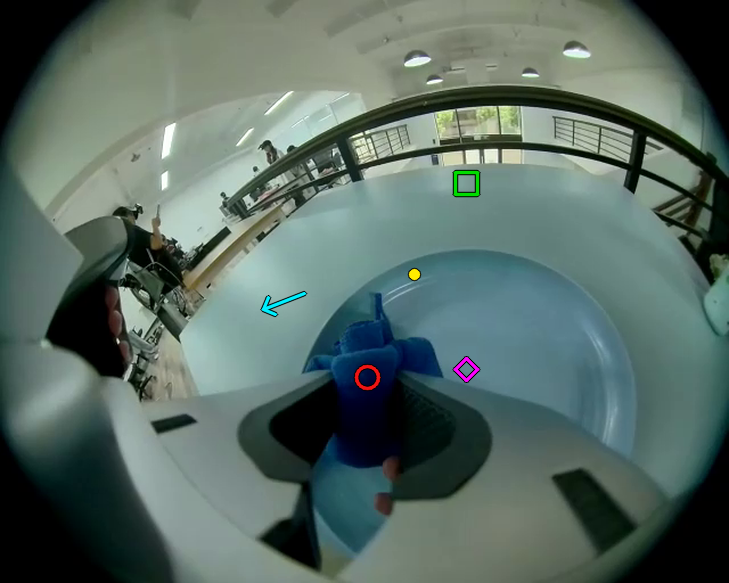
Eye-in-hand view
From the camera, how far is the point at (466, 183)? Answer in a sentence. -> Judging by eye, the point at (466, 183) is 349 mm from the camera.
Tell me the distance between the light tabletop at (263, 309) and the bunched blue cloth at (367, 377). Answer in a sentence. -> A string stretched from the light tabletop at (263, 309) to the bunched blue cloth at (367, 377) would measure 253 mm.
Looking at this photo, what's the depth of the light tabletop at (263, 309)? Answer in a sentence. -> From the lens, the light tabletop at (263, 309) is about 266 mm away.
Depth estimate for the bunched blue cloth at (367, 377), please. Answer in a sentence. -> From the viewpoint of this photo, the bunched blue cloth at (367, 377) is 84 mm away.
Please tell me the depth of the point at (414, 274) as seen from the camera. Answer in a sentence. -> In camera coordinates, the point at (414, 274) has a depth of 173 mm.
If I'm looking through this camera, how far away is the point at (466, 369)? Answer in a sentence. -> From where the picture was taken, the point at (466, 369) is about 115 mm away.
